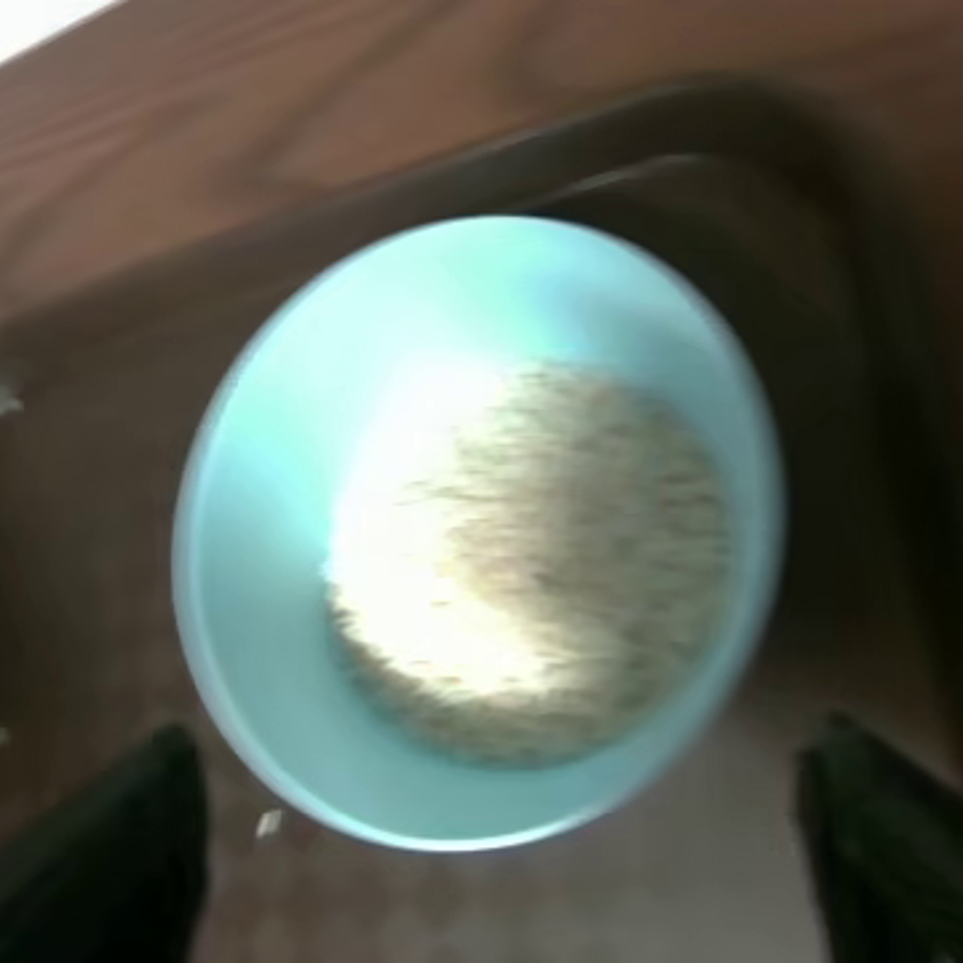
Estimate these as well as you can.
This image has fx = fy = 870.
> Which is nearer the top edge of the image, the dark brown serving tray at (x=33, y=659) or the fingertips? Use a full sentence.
The dark brown serving tray at (x=33, y=659) is nearer the top of the image than the fingertips.
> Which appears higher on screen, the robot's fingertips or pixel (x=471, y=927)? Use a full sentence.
The robot's fingertips are higher in the image.
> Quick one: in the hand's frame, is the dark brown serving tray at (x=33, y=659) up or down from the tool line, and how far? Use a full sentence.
The up/down offset of the dark brown serving tray at (x=33, y=659) from the tool axis, in the gripper's own frame, is 0.085 metres down.
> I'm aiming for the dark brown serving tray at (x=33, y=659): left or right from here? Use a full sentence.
To reach the dark brown serving tray, the hand has to go left.
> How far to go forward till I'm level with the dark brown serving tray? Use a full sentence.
Along where the gripper points, the separation between its tips and the dark brown serving tray is 0.139 metres.
